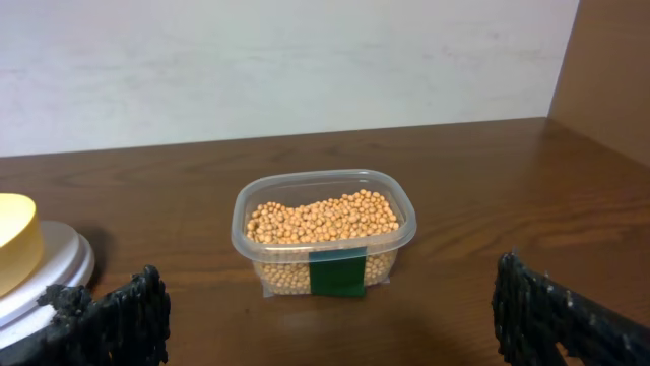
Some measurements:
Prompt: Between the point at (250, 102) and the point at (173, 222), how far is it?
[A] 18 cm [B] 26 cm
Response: [B] 26 cm

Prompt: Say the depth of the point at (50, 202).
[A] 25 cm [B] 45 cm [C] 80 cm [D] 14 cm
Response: [B] 45 cm

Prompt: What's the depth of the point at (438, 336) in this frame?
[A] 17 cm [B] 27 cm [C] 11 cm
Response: [B] 27 cm

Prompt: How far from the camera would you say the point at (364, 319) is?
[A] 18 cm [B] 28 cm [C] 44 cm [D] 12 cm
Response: [B] 28 cm

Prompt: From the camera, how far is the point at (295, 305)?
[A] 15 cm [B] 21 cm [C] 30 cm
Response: [C] 30 cm

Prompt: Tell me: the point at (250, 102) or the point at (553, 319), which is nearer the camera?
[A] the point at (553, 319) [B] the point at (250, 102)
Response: [A] the point at (553, 319)

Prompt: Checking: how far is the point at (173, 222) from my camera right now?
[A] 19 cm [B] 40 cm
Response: [B] 40 cm

